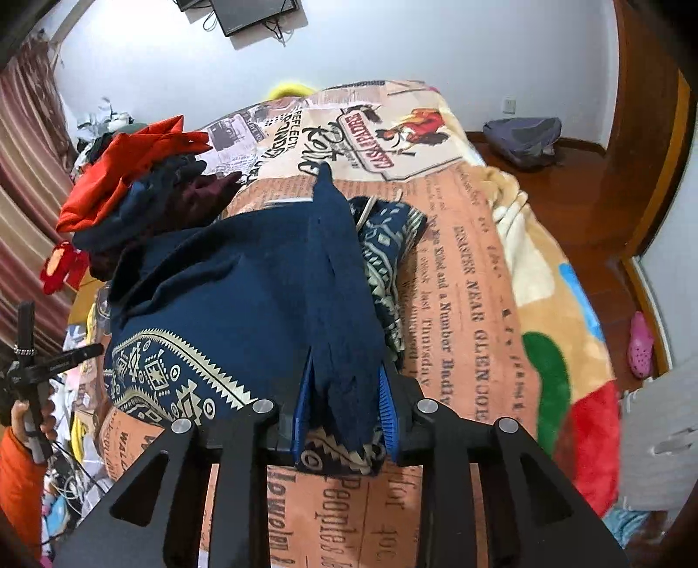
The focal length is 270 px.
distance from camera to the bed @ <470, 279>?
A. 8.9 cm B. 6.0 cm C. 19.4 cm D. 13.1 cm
C

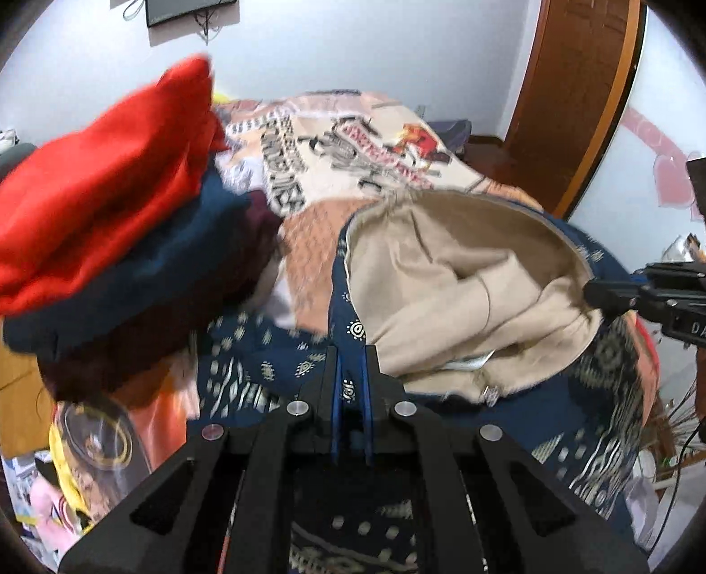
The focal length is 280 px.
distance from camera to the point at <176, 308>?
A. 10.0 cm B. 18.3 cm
B

